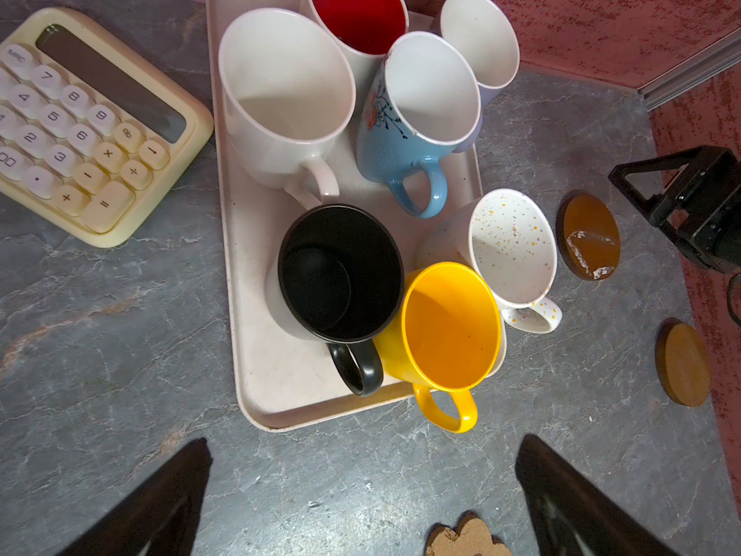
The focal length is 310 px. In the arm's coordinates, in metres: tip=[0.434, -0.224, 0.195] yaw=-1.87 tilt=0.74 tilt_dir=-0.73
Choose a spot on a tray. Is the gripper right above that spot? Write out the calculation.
Tray: pixel (294, 392)
Where the gripper would land: (283, 383)
Error right in the image ≈ 0.009 m
Error up in the image ≈ -0.007 m
Image right, in the arm's axes = (cos(yaw), sin(yaw)) = (cos(-1.87), sin(-1.87)) = (-0.295, -0.956)
Image up, in the arm's axes = (-sin(yaw), cos(yaw)) = (0.956, -0.295)
Move = error right × image right + error up × image up = 0.009 × (-0.295, -0.956) + (-0.007) × (0.956, -0.295) = (-0.009, -0.007) m
Target = tip + move = (0.434, -0.224) + (-0.009, -0.007) = (0.425, -0.231) m
Length of the move = √((-0.009)² + (-0.007)²) = 0.011 m
Lined up (within 0.02 m)? 0.011 < 0.02, so yes
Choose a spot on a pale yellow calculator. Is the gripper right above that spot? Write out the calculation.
Pale yellow calculator: pixel (62, 120)
Where the gripper would land: (283, 383)
Error right in the image ≈ -0.157 m
Error up in the image ≈ 0.171 m
Image right, in the arm's axes = (cos(yaw), sin(yaw)) = (cos(-1.87), sin(-1.87)) = (-0.295, -0.956)
Image up, in the arm's axes = (-sin(yaw), cos(yaw)) = (0.956, -0.295)
Move = error right × image right + error up × image up = -0.157 × (-0.295, -0.956) + 0.171 × (0.956, -0.295) = (0.210, 0.100) m
Target = tip + move = (0.434, -0.224) + (0.210, 0.100) = (0.644, -0.124) m
Length of the move = √(0.210² + 0.100²) = 0.233 m
Lined up (within 0.02 m)? 0.233 ≥ 0.02, so no
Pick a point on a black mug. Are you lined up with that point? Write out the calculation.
Black mug: pixel (334, 284)
Where the gripper would land: (283, 383)
Error right in the image ≈ 0.040 m
Error up in the image ≈ 0.079 m
Image right, in the arm's axes = (cos(yaw), sin(yaw)) = (cos(-1.87), sin(-1.87)) = (-0.295, -0.956)
Image up, in the arm's axes = (-sin(yaw), cos(yaw)) = (0.956, -0.295)
Move = error right × image right + error up × image up = 0.040 × (-0.295, -0.956) + 0.079 × (0.956, -0.295) = (0.064, -0.062) m
Target = tip + move = (0.434, -0.224) + (0.064, -0.062) = (0.498, -0.286) m
Length of the move = √(0.064² + (-0.062)²) = 0.089 m
Lined up (within 0.02 m)? 0.089 ≥ 0.02, so no
